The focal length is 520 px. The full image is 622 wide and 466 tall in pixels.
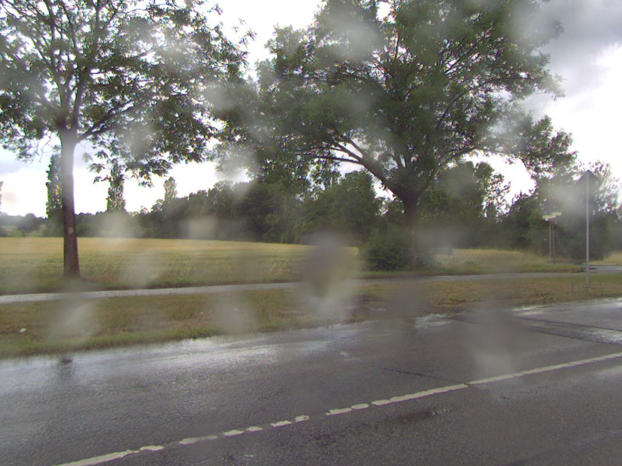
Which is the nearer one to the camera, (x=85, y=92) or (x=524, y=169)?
(x=85, y=92)

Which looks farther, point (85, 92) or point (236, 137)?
point (236, 137)

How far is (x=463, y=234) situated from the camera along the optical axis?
2796 inches

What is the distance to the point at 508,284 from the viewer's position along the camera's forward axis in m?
16.1

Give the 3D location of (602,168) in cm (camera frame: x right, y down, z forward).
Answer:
(3219, -701, 6228)

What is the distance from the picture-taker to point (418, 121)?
19560 mm

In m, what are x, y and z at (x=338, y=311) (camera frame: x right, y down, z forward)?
(0.49, 1.44, 10.17)

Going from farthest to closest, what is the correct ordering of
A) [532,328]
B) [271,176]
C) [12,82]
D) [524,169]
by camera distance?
[524,169] → [271,176] → [12,82] → [532,328]

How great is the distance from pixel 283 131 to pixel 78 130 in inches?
325

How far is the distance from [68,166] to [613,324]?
1411cm

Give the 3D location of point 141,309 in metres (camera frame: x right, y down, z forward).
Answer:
(-3.25, 1.42, 9.78)

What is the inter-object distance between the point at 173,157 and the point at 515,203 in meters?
64.4

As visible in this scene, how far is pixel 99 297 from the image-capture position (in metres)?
10.8

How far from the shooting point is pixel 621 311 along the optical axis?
10.5 m

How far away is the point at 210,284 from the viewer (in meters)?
15.1

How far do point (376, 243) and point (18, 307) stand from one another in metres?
14.9

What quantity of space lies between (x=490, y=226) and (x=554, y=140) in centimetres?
5399

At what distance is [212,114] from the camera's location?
14946 millimetres

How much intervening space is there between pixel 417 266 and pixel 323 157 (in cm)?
804

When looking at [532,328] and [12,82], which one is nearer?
[532,328]

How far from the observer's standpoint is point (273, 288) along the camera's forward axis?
13.3m

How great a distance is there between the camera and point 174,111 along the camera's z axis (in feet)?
43.4

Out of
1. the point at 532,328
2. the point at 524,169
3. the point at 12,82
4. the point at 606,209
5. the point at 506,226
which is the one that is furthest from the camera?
the point at 506,226
